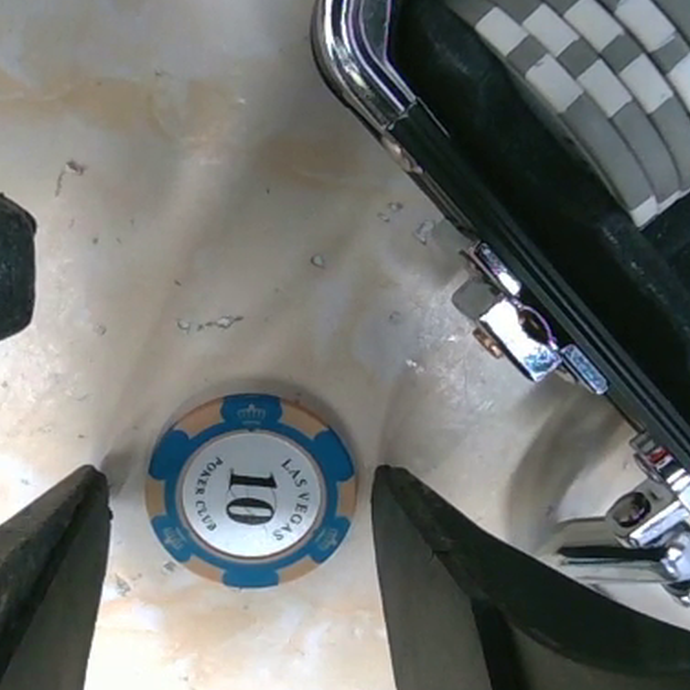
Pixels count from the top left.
- the chip @ 249,476_width: 40 millimetres.
- the chip @ 249,476 range from camera: 151 millimetres.
